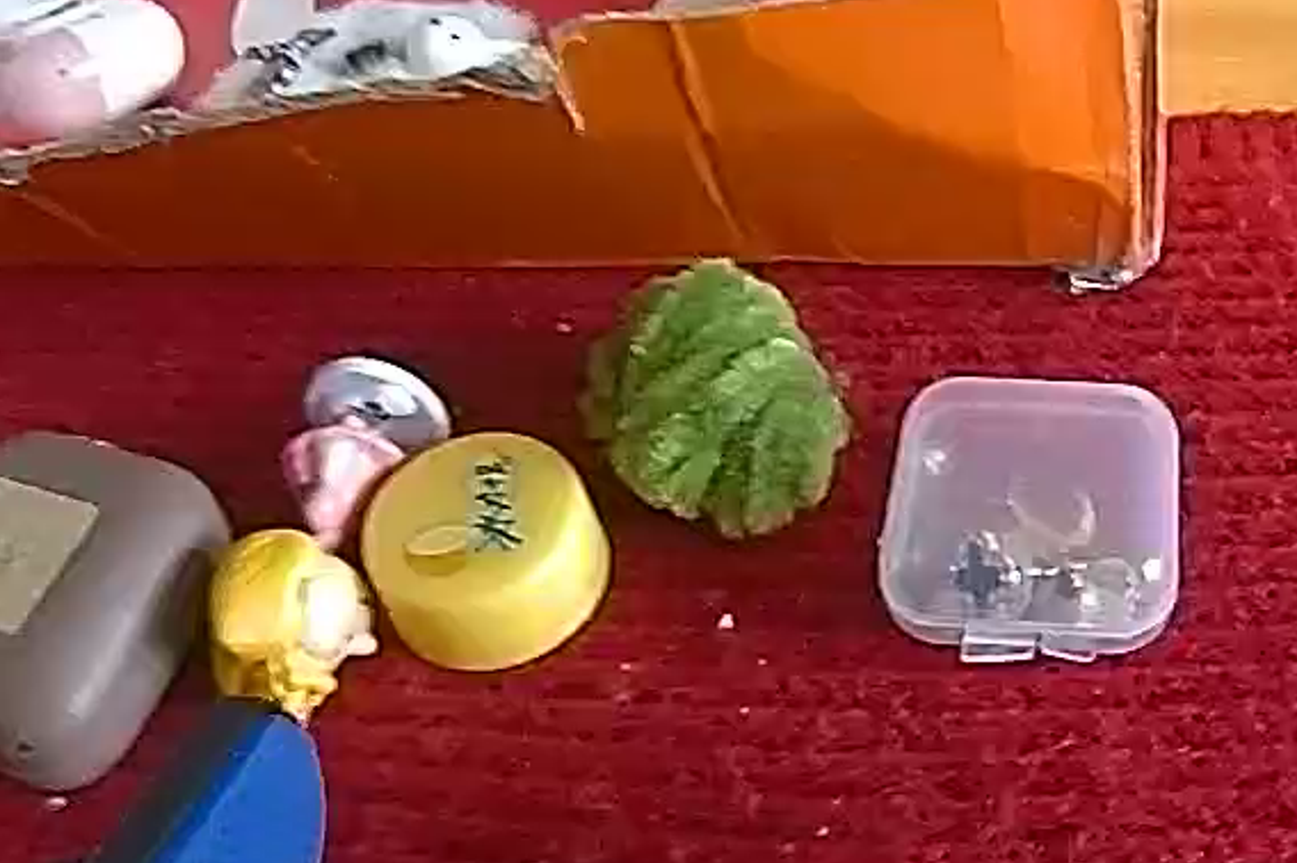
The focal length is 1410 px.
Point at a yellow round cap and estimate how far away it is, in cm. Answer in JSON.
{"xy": [480, 542], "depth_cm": 16.5}
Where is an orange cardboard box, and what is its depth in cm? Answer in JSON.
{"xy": [976, 119], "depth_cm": 18.4}
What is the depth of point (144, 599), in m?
0.159
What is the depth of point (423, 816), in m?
0.151
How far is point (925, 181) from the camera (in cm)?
19.4
